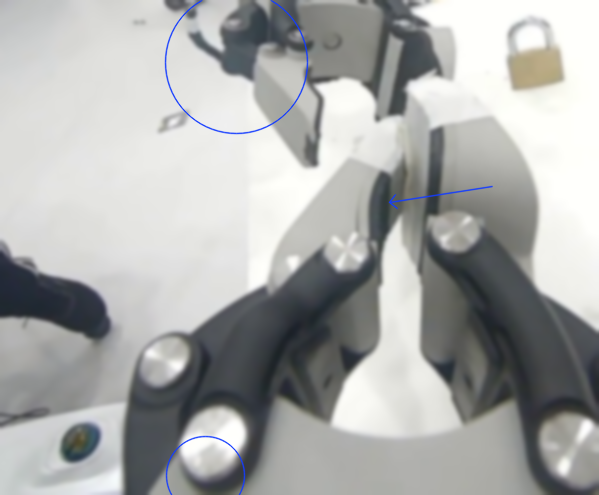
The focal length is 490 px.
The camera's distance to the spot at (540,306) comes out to 74mm.
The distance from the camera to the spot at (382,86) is 215mm.
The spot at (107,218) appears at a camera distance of 1712mm.
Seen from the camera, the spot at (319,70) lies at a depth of 216mm.
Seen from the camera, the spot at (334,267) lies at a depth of 88mm.
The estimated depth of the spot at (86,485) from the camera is 633mm.
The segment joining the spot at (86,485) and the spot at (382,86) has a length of 597mm.
